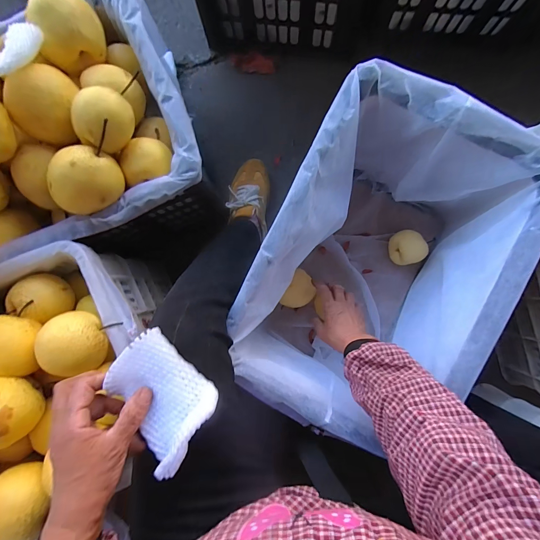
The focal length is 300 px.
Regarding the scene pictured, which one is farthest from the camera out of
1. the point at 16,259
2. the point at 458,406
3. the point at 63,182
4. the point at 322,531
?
the point at 16,259

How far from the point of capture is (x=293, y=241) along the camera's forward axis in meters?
0.451

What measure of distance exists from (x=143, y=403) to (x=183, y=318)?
0.095 meters

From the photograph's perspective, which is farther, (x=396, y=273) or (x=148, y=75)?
(x=396, y=273)

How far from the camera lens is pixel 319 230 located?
0.478 meters

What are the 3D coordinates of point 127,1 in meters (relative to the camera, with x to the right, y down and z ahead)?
(-0.212, -0.398, 0.474)

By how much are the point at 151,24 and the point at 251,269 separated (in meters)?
0.424

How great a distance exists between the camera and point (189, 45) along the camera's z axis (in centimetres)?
75.7

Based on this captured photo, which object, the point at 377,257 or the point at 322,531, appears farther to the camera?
the point at 377,257

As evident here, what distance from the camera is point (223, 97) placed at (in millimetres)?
756

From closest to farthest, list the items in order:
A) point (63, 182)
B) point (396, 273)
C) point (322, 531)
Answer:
point (322, 531), point (63, 182), point (396, 273)

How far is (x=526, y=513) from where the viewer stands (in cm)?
21.2

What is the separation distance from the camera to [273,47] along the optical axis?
0.723m

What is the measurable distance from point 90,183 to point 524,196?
0.624 metres

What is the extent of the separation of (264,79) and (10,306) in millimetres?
689

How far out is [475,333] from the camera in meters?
0.427

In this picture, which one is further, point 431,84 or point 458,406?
point 431,84

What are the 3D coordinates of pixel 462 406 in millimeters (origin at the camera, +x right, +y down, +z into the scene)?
(211, 149, 322)

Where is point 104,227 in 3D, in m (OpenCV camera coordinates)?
(-0.248, -0.063, 0.464)

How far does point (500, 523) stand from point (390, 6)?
84.1cm

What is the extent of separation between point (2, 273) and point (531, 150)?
76.8 cm

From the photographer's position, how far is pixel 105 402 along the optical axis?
32.4 centimetres

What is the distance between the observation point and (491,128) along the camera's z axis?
0.421m
